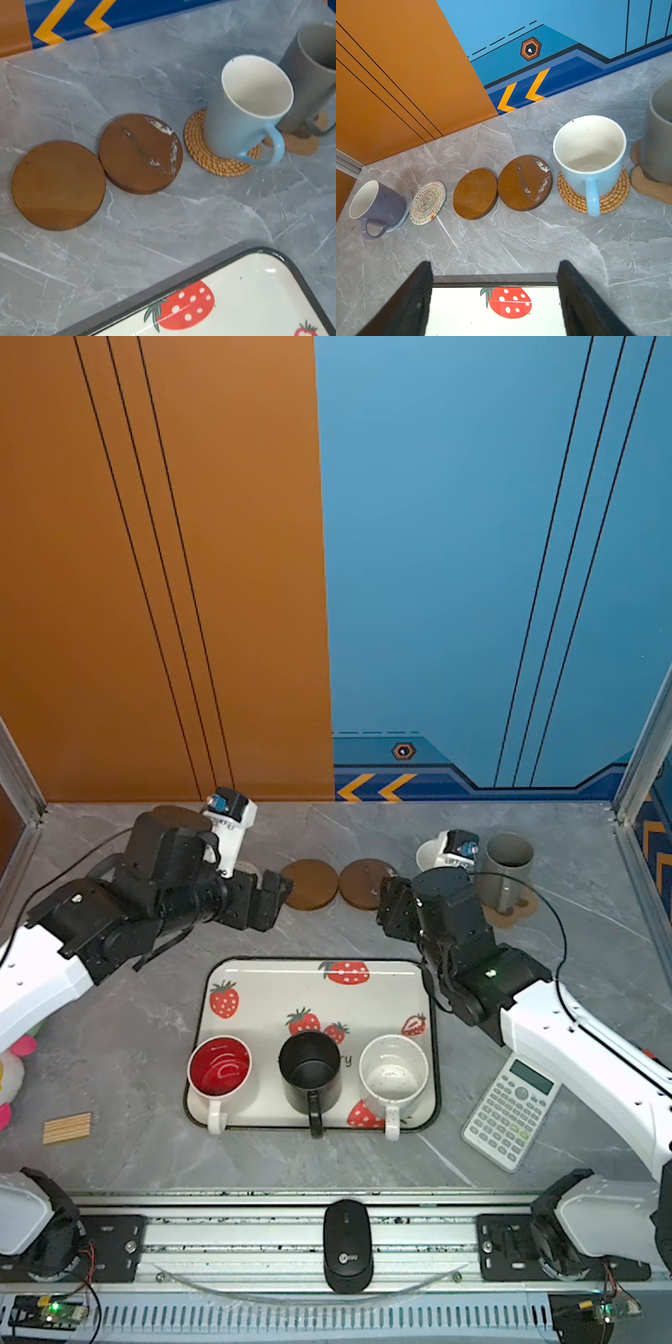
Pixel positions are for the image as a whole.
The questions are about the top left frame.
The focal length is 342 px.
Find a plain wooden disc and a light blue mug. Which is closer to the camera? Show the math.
Plain wooden disc: pixel (58, 186), depth ≈ 40.5 cm
Light blue mug: pixel (245, 113), depth ≈ 36.1 cm
Depths: 36.1 < 40.5
Closer to the camera: light blue mug
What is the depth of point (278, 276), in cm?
39.0
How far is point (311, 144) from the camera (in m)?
0.485
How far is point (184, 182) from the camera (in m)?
0.441
